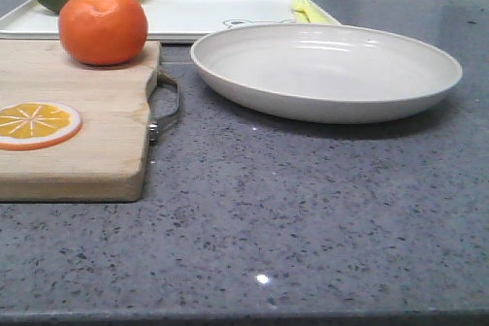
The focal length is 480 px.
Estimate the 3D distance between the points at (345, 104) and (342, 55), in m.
0.169
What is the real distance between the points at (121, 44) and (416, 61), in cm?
23.8
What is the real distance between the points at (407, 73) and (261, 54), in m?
0.125
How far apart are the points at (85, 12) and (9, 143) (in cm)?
14.0
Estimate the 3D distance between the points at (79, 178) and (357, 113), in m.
0.170
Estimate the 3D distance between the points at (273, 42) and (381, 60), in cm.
9.8
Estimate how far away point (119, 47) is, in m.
0.363
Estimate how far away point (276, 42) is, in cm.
45.6
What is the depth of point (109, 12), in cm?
35.6
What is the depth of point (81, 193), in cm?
23.3
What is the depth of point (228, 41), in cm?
44.0
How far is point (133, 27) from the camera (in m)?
0.365
